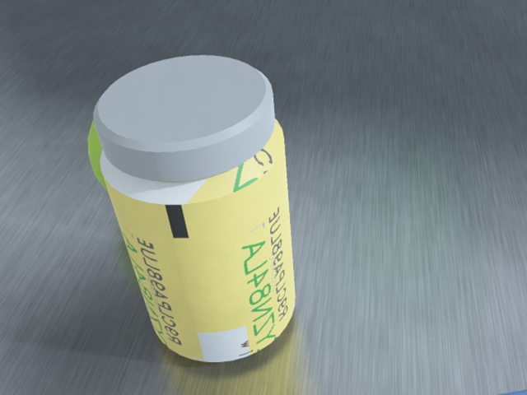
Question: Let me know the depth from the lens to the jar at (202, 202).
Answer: Approximately 17.6cm

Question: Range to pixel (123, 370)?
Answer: Approximately 23.8cm

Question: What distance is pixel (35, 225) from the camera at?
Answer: Approximately 31.3cm

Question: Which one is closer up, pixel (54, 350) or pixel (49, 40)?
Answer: Pixel (54, 350)

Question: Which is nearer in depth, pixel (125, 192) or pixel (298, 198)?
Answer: Pixel (125, 192)

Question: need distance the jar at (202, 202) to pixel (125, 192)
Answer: Approximately 2.6cm

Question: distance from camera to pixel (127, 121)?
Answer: Approximately 17.8cm

